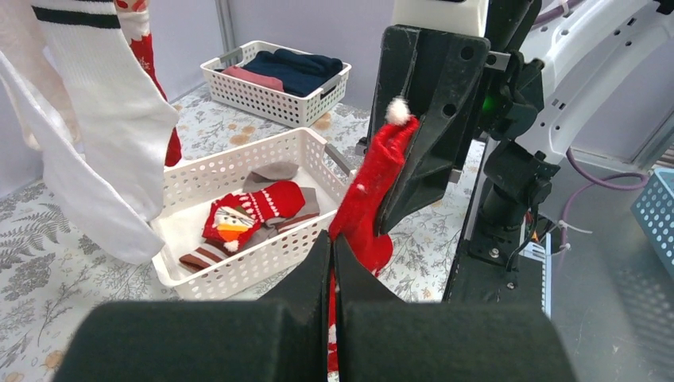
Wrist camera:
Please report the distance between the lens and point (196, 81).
The depth is 35.4 inches.

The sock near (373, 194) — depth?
Roughly 5.4 inches from the viewpoint.

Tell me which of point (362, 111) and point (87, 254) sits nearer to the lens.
Point (87, 254).

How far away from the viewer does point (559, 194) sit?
About 24.9 inches.

